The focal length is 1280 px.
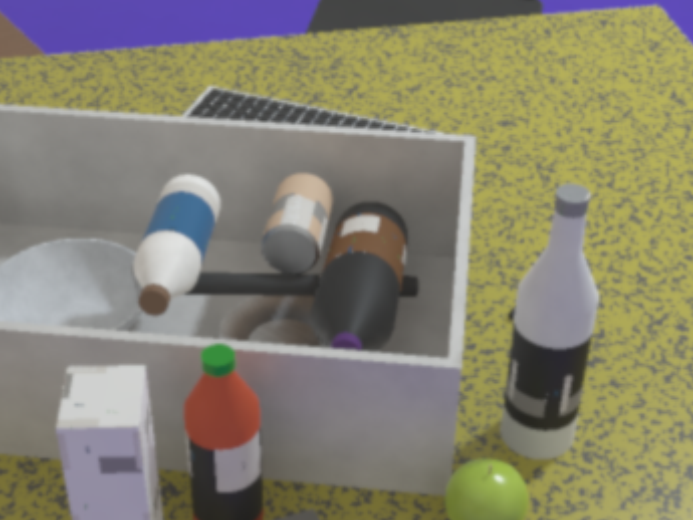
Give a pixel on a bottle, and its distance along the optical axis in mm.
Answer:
[175,241], 1288 mm

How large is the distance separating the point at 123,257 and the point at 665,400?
63.1 cm

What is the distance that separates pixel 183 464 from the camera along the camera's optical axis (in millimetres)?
1276

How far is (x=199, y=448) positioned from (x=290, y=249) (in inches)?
12.99

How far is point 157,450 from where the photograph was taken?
1.268 m

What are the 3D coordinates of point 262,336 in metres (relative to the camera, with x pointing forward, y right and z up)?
(1.439, -0.095, -0.086)

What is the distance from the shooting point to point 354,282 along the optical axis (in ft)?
4.257

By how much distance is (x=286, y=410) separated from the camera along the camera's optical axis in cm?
121.5

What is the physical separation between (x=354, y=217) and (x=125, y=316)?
0.935 feet

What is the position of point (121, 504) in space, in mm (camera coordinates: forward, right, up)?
(1098, -195, -212)

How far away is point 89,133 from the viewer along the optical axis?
1.517 metres

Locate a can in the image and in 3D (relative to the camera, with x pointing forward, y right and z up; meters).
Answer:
(296,223), at (1.398, -0.055, 0.039)

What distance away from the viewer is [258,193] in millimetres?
1542

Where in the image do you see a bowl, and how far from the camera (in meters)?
(67, 286), 1.495 meters

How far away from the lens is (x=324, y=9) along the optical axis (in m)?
2.523

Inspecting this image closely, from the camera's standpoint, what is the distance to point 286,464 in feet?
4.133
